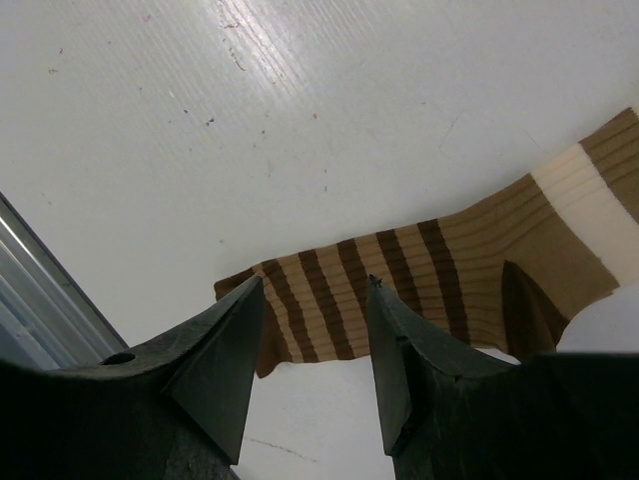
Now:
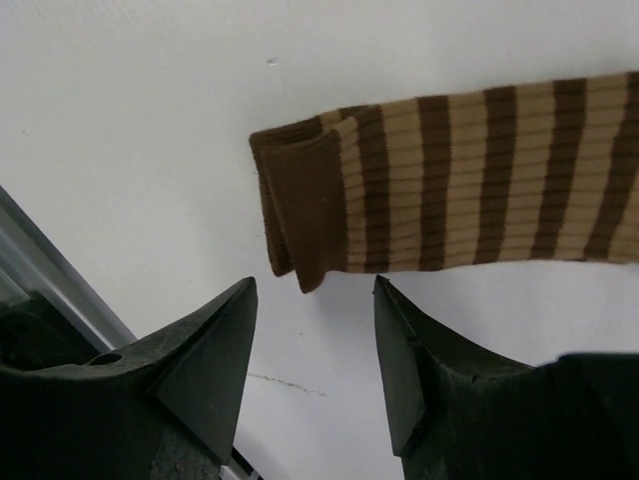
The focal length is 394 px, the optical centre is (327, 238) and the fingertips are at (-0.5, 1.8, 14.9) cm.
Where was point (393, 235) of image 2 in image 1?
[311, 336]
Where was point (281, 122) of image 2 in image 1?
[234, 272]
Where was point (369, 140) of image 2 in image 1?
[278, 280]
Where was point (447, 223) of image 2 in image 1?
[344, 326]
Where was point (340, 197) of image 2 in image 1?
[273, 314]
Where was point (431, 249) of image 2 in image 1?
[340, 344]
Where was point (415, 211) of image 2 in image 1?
[320, 320]
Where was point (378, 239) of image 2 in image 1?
[303, 339]
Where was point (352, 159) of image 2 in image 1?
[271, 292]
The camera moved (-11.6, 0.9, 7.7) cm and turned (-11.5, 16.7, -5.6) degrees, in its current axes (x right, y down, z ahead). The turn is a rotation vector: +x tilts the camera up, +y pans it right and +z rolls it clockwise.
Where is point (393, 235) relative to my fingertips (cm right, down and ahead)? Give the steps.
Match in image 1: (311, 336)
Lens distortion: small
Without the rotation = (311, 336) rotated by (11.5, -16.7, 5.6) degrees = (187, 250)
Disparity in x = 187 - 393 = -206 px
Pixels from centre = 187 - 327 = -140 px
Depth = (focal length * move right - pixels from centre * move ahead) / disparity = (394 * (-11.6) - (-140) * 7.7) / (-206) = (-4570.4 - (-1078)) / (-206) = -3492.4 / (-206) = 17.0 cm
Right of the camera = (x - centre x) * depth / focal length = (393 - 327) * 17.0 / 394 = 2.8 cm
Down from the camera = (y - centre y) * depth / focal length = (235 - 238) * 17.0 / 394 = -0.1 cm
Offset = (right, down, depth) - fingertips = (2.8, -0.1, 17.0) - (-0.5, 1.8, 14.9) = (3.3, -1.9, 2.1) cm
Would closing now pinch that exact spot? no
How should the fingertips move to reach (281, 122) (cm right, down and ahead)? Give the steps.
Match in image 1: (234, 272)
Lens distortion: small
Without the rotation = (234, 272) rotated by (11.5, -16.7, 5.6) degrees = (99, 175)
Disparity in x = 99 - 281 = -182 px
Pixels from centre = 99 - 327 = -228 px
Depth = (focal length * move right - pixels from centre * move ahead) / disparity = (394 * (-11.6) - (-228) * 7.7) / (-182) = (-4570.4 - (-1755.6)) / (-182) = -2814.8 / (-182) = 15.5 cm
Right of the camera = (x - centre x) * depth / focal length = (281 - 327) * 15.5 / 394 = -1.8 cm
Down from the camera = (y - centre y) * depth / focal length = (122 - 238) * 15.5 / 394 = -4.6 cm
Offset = (right, down, depth) - fingertips = (-1.8, -4.6, 15.5) - (-0.5, 1.8, 14.9) = (-1.3, -6.4, 0.6) cm
Would closing now pinch that exact spot? no
